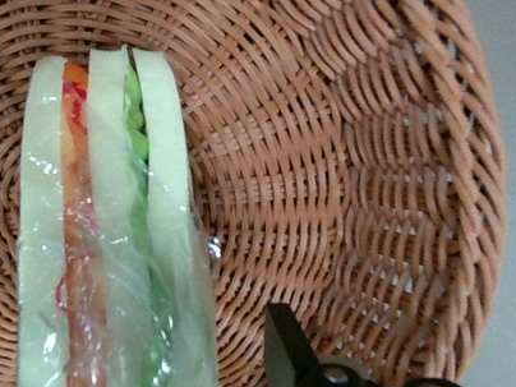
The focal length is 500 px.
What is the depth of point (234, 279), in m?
0.208
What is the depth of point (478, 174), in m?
0.155
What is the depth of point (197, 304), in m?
0.137
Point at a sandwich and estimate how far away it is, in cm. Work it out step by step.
Location: (116, 281)
Endpoints: (18, 253), (206, 253)
Size in pixels = 206 - 18 = 188 px
True size ≈ 5.3 cm
Depth = focal length × true size / size in pixels = 500 × 5.3 / 188 = 14.1 cm
